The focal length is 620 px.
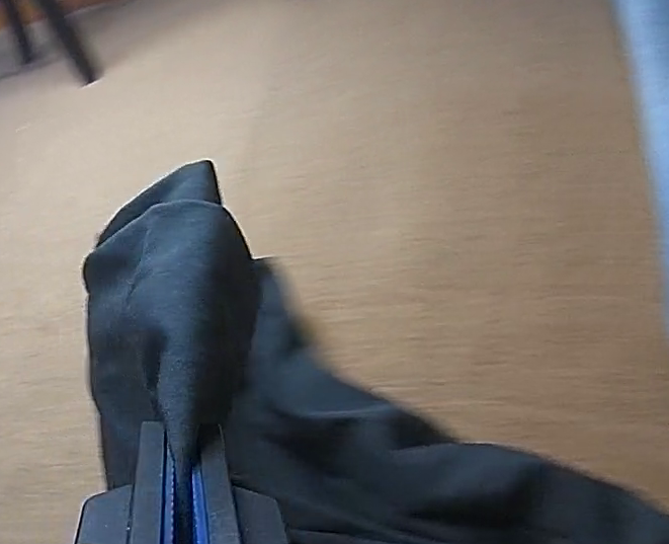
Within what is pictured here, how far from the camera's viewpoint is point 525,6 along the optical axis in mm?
323

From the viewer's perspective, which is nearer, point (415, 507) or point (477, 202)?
point (415, 507)

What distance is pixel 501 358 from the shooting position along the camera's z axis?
235 mm

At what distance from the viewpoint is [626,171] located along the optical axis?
10.32 inches

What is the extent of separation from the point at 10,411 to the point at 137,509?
21.1 centimetres

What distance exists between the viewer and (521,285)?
24.7cm

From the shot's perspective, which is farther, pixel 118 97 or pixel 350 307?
pixel 118 97

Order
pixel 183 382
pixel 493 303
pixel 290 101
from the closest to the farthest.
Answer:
pixel 183 382
pixel 493 303
pixel 290 101

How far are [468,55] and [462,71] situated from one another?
0.043 ft

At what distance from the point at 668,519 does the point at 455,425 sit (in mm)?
90

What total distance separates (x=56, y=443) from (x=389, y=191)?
7.31 inches

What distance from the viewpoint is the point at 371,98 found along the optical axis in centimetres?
30.9

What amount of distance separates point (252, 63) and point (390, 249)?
0.484ft

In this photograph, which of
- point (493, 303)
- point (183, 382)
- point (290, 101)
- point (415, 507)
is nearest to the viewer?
point (183, 382)

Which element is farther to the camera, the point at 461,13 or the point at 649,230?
the point at 461,13

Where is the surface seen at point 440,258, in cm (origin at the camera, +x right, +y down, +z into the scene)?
(4.5, -0.5, 25.9)

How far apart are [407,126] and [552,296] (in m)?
0.109

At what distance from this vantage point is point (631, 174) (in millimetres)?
261

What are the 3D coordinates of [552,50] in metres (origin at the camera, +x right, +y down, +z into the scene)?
(0.121, -0.113, 0.304)

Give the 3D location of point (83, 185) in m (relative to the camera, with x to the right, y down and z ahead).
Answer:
(-0.135, -0.047, 0.317)

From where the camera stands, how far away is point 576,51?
301 mm

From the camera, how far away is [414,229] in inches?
10.59

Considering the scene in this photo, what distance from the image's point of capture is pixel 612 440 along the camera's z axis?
213 mm
